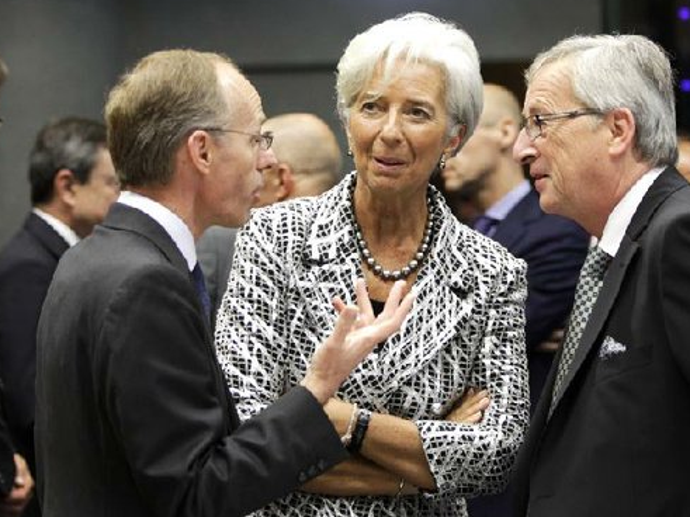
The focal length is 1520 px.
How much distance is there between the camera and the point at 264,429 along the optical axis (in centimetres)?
245

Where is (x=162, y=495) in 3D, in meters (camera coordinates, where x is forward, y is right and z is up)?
(2.33, -0.28, -0.36)

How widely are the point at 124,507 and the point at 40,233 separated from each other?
9.87 feet

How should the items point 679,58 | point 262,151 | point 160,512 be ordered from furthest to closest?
point 679,58
point 262,151
point 160,512

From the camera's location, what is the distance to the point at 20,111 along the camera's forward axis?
7.08m

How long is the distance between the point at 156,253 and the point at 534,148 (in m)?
0.88

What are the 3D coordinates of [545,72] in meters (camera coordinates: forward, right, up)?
(3.00, 0.40, 0.37)

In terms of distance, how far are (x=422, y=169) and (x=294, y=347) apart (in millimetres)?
465

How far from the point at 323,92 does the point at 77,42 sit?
124 cm

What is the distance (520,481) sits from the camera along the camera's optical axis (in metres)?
2.90

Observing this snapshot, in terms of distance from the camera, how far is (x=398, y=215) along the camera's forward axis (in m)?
3.18

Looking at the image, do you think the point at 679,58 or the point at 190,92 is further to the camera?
the point at 679,58

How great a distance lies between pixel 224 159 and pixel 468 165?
7.91 feet

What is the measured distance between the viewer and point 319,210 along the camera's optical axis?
3.18 m

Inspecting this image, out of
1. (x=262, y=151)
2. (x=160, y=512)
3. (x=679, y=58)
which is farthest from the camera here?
(x=679, y=58)

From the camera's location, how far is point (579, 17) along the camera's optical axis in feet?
24.0

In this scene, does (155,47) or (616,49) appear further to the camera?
(155,47)

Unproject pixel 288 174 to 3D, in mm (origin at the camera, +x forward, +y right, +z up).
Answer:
(4683, -173, 258)

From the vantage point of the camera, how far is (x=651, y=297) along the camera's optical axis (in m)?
2.62

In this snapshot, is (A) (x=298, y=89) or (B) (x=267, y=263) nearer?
(B) (x=267, y=263)

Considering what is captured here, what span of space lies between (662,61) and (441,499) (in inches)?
38.4

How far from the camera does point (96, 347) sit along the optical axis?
7.80 ft

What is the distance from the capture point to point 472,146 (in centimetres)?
498
